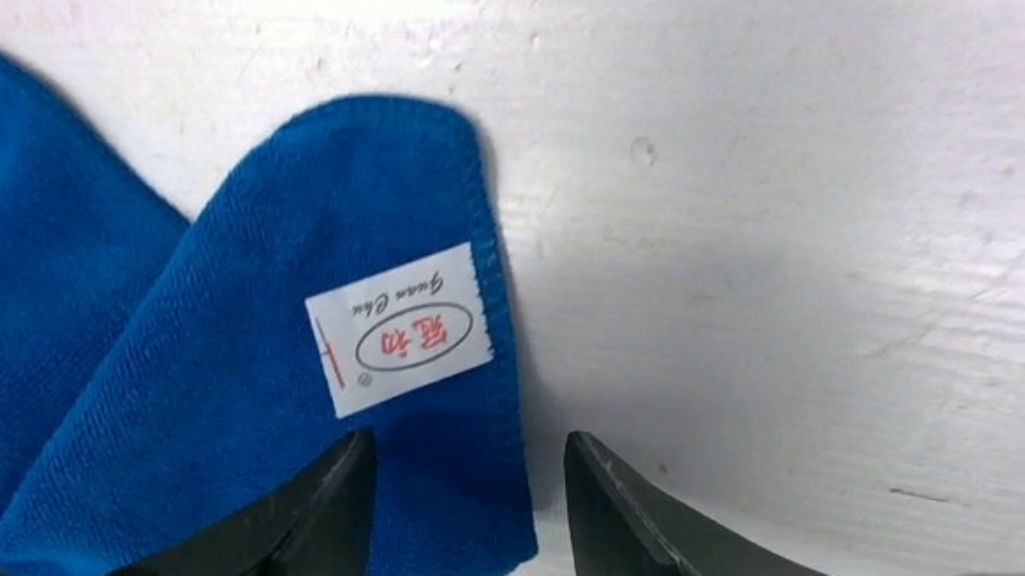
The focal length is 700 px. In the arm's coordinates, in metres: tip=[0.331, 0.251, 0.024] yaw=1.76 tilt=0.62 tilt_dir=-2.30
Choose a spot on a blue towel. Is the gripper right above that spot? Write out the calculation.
Blue towel: at (111, 370)
Spot straight below the gripper: (474, 441)
Offset right in the image ≈ -0.068 m
Offset up in the image ≈ 0.018 m
Image right, in the arm's axes = (cos(yaw), sin(yaw)) = (cos(1.76), sin(1.76)) = (-0.188, 0.982)
Image up, in the arm's axes = (-sin(yaw), cos(yaw)) = (-0.982, -0.188)
Move = offset right × image right + offset up × image up = -0.068 × (-0.188, 0.982) + 0.018 × (-0.982, -0.188) = (-0.005, -0.070) m
New position = tip + move = (0.331, 0.251) + (-0.005, -0.070) = (0.326, 0.181) m
Length of the move = √((-0.005)² + (-0.070)²) = 0.070 m
Lined up (within 0.02 m)? 0.070 ≥ 0.02, so no
